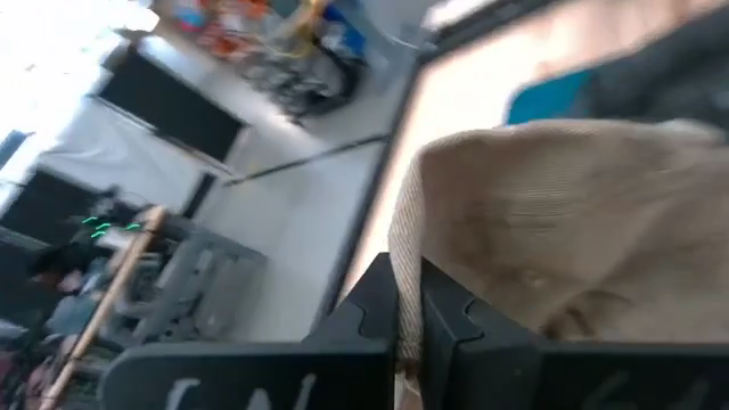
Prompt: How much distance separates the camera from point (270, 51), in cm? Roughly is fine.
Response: Around 324 centimeters.

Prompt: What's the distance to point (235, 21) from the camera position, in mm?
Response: Around 3028 millimeters.

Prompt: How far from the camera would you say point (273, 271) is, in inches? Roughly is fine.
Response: Around 113 inches.

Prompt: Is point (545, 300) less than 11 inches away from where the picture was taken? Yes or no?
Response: Yes.

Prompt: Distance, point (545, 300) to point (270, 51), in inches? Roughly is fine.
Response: Around 139 inches.

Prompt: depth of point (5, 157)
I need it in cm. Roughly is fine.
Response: Around 323 centimeters.

